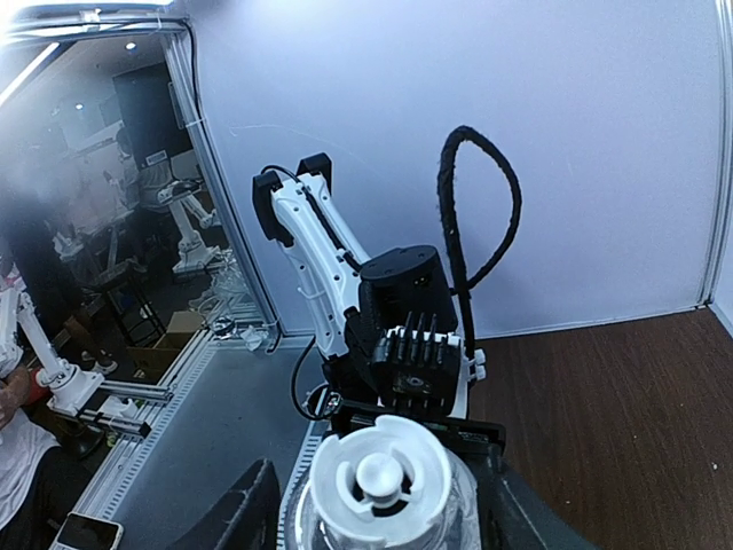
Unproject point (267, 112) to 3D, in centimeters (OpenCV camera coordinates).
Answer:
(-18.9, -28.8, 64.6)

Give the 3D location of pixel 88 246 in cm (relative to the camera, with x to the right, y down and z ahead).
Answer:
(-243.9, -22.0, 273.1)

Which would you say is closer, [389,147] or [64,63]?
[389,147]

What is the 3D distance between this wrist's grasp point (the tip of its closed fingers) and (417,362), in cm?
6.4

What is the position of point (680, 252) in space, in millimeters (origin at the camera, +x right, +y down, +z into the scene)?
(643, -41, 632)

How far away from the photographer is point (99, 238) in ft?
9.38

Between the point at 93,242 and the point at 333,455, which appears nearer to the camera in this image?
the point at 333,455

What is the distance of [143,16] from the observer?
46.2 cm

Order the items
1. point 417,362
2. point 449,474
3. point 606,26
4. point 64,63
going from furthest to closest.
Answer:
point 64,63
point 606,26
point 417,362
point 449,474

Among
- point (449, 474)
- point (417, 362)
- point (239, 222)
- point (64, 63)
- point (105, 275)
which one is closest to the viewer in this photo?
point (449, 474)

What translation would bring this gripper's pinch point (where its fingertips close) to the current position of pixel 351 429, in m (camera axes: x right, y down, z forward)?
(-0.014, 0.037, 0.123)

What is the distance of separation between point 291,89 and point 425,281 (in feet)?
1.68

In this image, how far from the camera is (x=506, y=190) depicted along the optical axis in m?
0.65

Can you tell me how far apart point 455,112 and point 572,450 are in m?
0.56

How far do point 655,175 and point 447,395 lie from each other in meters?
0.68

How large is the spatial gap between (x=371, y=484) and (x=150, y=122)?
890mm

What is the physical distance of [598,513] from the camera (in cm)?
38.1

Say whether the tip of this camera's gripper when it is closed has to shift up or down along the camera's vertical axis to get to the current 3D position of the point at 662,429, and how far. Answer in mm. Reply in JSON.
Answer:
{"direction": "down", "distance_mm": 185}

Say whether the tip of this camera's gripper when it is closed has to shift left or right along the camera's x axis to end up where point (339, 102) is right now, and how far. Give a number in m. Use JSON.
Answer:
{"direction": "left", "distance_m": 0.057}

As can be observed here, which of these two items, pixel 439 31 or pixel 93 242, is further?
pixel 93 242

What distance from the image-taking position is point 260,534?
0.251 feet

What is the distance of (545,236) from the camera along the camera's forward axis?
676mm

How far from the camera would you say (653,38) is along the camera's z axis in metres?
0.45

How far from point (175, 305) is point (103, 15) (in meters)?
2.94

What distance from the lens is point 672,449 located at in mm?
410

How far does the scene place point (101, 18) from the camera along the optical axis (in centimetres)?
37.2

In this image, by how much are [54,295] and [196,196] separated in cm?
213.4
